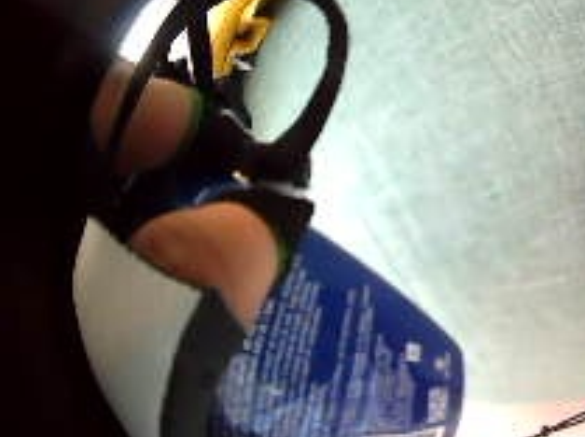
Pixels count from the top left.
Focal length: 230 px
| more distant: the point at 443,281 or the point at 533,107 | point at 443,281 |
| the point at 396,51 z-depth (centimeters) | 9.5 |
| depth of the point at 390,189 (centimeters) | 13.5 |
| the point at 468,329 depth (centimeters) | 13.8 |
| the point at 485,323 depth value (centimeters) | 12.2 |
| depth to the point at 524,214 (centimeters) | 7.1 |
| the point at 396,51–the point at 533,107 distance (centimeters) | 7.7 |
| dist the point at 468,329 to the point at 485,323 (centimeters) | 2.0 |
